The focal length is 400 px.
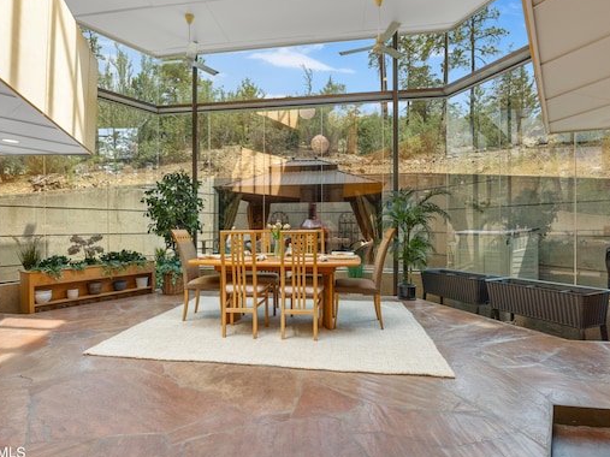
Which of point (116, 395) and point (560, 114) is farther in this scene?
point (560, 114)

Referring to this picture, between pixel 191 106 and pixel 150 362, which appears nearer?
pixel 150 362

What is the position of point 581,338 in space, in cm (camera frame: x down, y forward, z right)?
(111, 417, 280)

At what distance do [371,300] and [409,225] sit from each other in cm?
125

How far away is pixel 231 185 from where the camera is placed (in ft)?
24.1

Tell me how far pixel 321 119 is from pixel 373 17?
181cm

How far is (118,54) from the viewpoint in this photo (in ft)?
22.2

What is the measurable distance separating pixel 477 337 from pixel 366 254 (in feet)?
9.89

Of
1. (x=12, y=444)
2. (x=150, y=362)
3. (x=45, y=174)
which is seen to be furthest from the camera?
(x=45, y=174)

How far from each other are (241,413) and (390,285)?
4.52m

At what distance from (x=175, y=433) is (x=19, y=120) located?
3213 millimetres

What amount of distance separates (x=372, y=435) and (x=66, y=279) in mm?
4974

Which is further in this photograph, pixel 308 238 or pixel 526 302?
pixel 526 302

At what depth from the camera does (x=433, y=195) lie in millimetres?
6354

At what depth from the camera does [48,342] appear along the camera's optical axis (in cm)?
379

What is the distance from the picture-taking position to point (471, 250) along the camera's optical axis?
19.8 feet

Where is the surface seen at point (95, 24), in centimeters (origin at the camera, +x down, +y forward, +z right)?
(-308, 585, -316)

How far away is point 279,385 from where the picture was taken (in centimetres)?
280

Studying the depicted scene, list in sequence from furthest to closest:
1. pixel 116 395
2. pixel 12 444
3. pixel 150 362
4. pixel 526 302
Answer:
1. pixel 526 302
2. pixel 150 362
3. pixel 116 395
4. pixel 12 444

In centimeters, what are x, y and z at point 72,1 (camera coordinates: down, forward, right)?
(-305, 519, -312)

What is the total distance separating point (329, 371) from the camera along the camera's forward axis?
10.0 feet

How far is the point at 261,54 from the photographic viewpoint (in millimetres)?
7170

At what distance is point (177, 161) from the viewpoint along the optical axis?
24.1 ft
